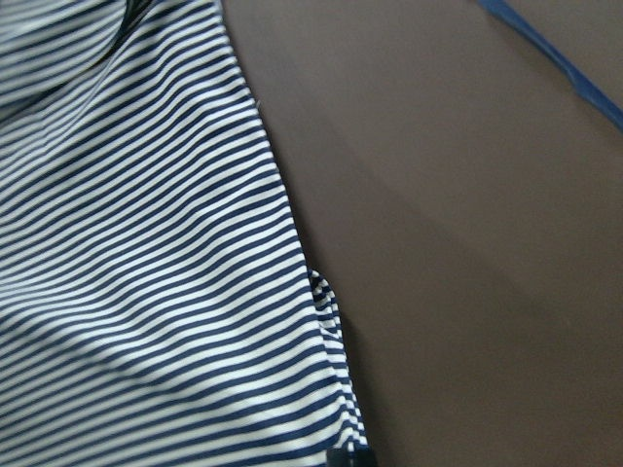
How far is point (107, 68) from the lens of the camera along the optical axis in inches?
10.21

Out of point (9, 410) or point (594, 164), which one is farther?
point (9, 410)

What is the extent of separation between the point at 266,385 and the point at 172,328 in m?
0.059

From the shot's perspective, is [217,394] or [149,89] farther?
[149,89]

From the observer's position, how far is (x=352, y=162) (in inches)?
9.53

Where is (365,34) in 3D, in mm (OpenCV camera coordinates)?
(28, -107, 243)

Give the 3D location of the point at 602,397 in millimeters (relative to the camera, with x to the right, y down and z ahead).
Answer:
(145, 83, 225)

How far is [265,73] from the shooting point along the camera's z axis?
249mm

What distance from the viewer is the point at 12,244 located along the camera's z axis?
0.264m

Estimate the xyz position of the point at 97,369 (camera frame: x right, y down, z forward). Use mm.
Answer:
(-119, 76, 249)

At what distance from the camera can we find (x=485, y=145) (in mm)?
235

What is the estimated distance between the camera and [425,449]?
233mm

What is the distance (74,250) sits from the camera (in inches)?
10.33

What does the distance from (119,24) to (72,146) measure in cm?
7.5

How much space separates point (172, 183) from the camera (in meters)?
0.253

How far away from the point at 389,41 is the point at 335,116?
0.162 ft

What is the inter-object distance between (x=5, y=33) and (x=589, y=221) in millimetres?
346

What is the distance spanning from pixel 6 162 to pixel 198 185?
11.7cm

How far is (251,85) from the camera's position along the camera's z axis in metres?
0.250

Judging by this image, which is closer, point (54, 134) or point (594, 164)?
point (594, 164)

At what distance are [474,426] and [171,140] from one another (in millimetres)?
223
